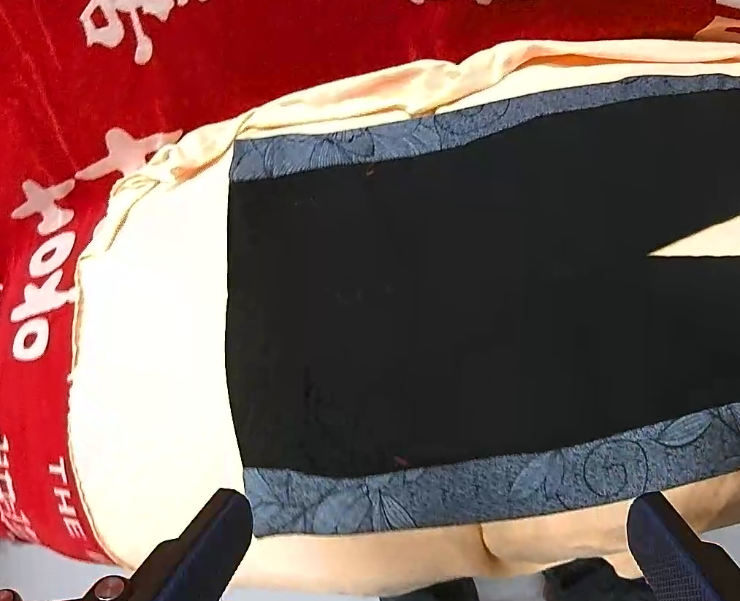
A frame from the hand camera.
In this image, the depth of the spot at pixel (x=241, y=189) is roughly 40.1 centimeters.
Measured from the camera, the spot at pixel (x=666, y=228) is 30.1 centimeters away.
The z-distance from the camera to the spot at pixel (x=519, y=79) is 41.4 centimeters.
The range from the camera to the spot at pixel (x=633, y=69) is 37.4 centimeters.
